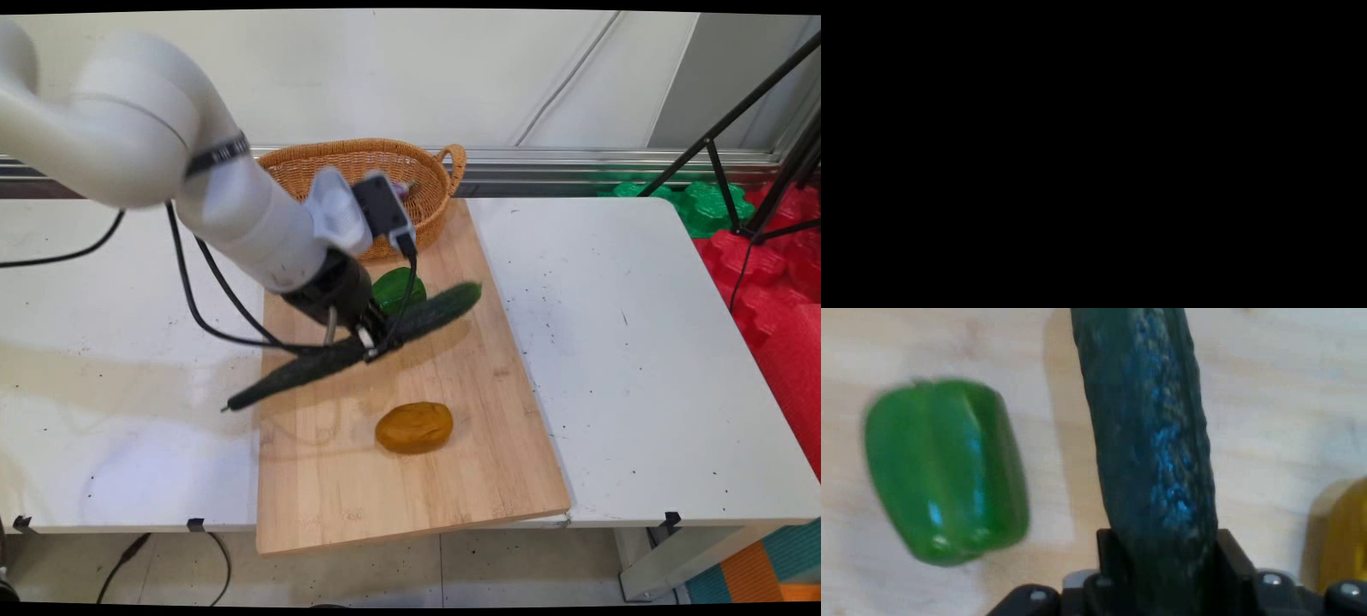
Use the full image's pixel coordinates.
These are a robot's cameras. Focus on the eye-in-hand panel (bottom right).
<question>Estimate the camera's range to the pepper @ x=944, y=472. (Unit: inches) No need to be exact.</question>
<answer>10 in.</answer>
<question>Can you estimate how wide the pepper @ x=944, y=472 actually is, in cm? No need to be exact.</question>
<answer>7 cm.</answer>
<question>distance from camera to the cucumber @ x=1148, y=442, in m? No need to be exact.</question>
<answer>0.16 m.</answer>
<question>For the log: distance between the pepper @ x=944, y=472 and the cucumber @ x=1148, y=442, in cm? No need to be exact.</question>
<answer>12 cm.</answer>
